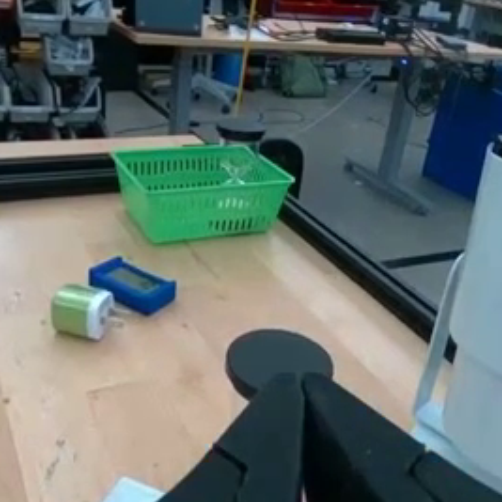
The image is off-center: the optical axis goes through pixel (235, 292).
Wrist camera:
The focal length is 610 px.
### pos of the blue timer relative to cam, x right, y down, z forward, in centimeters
(-7.0, 0.0, 45.9)

